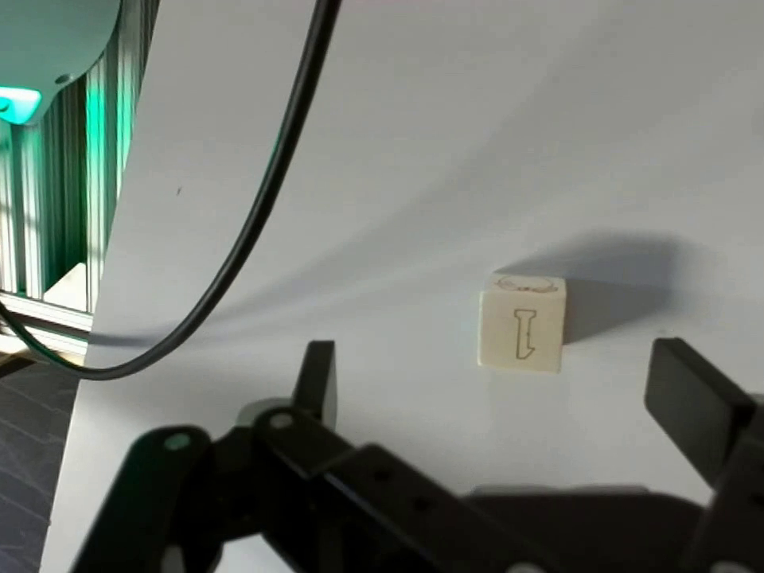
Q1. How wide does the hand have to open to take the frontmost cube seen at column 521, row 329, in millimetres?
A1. 31 millimetres

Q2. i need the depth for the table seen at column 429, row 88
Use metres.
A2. 0.230 metres

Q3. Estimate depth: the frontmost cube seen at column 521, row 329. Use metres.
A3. 0.214 metres

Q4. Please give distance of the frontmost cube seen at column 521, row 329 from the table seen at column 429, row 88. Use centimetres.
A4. 10.1 centimetres

